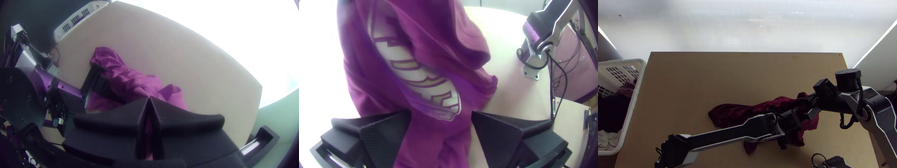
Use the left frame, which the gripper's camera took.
Query: What is the depth value of the point at 212,39? Roughly is fine. Don't use digits.
Result: fifty-one centimetres
Query: If you measured from the camera, would the point at 179,72 or the point at 84,124 be closer?
Result: the point at 84,124
Query: Along the viewing direction, how far away is the point at 106,83? Roughly is fine. Don't use digits.
Result: seventeen centimetres
